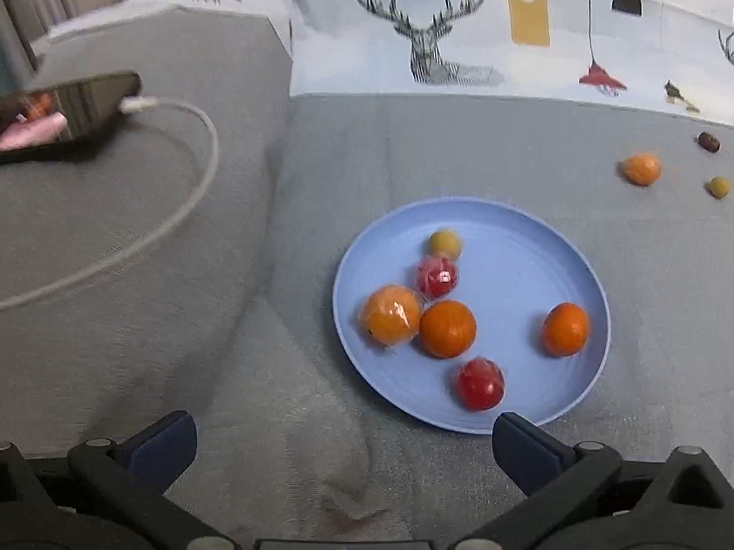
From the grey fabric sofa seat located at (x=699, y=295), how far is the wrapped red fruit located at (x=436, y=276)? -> Roughly 25.0cm.
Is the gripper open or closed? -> The gripper is open, with its fingers wide apart.
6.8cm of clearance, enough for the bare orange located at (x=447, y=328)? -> Yep.
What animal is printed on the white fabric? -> A deer with large antlers is printed on it.
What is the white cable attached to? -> the glossy black device
